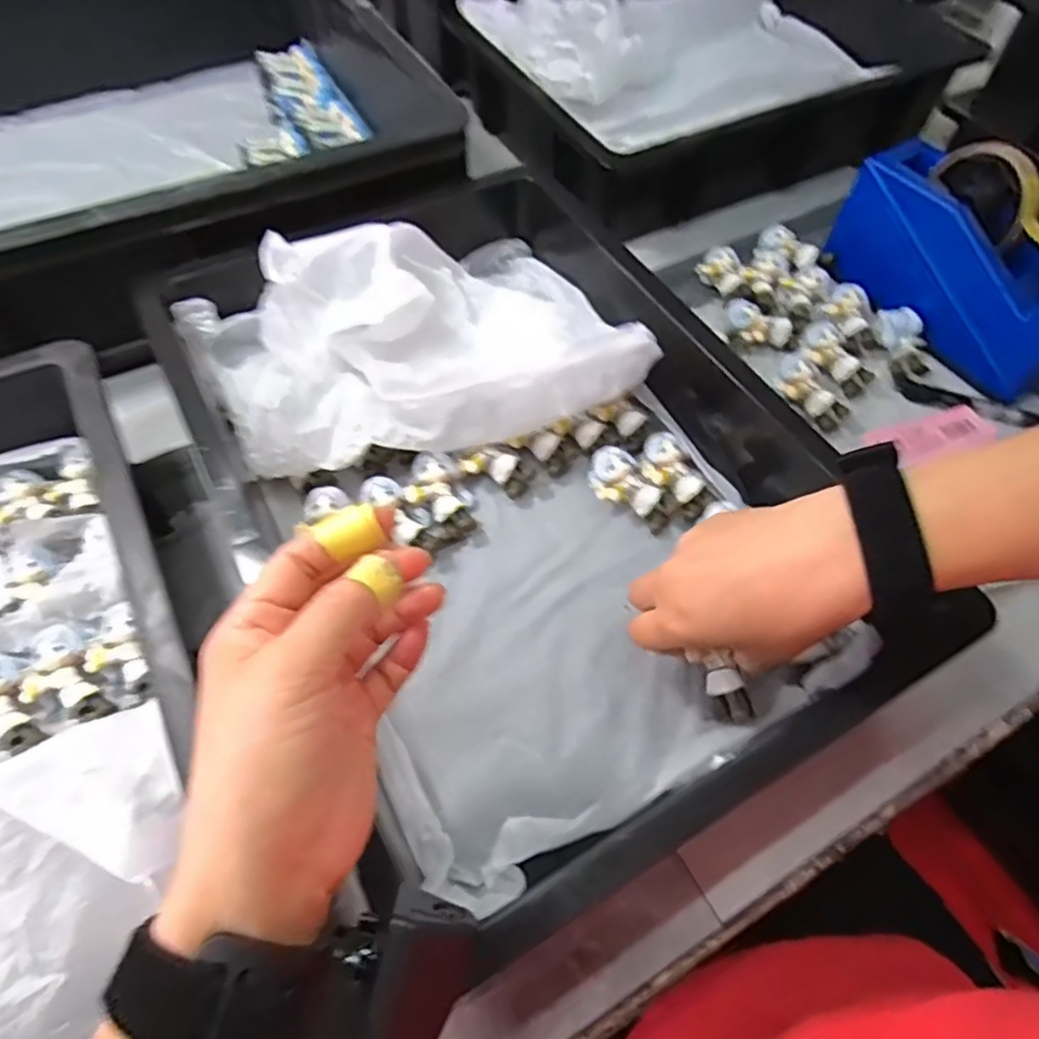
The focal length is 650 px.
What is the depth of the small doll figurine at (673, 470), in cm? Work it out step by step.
Endpoints: (647, 438), (705, 511)
True span ≈ 6.4 cm
Span in the image = sqrt((705 - 647)^2 + (511 - 438)^2) = 93 px
Distance from the camera = focal length * true span / span in the image = 650 * 6.4 / 93 = 44.7 cm
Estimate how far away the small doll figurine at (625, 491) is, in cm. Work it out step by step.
Endpoints: (589, 463), (668, 514)
True span ≈ 6.4 cm
Span in the image = sqrt((668 - 589)^2 + (514 - 463)^2) = 94 px
Distance from the camera = focal length * true span / span in the image = 650 * 6.4 / 94 = 44.3 cm
